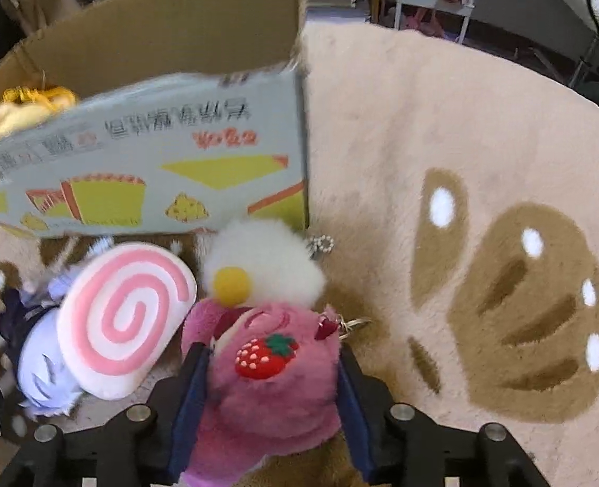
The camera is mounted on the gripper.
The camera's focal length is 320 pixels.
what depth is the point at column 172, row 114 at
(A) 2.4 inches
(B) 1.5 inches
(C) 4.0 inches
C
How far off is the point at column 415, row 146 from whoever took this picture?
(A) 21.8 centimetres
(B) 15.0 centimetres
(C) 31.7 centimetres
A
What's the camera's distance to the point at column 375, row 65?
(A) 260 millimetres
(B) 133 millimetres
A
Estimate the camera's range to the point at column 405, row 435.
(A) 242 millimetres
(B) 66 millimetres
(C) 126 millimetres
B
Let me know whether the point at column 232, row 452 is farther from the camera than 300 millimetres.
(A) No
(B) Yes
A
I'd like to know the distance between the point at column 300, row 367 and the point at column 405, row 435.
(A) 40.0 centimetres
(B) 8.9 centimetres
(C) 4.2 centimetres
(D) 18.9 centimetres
C
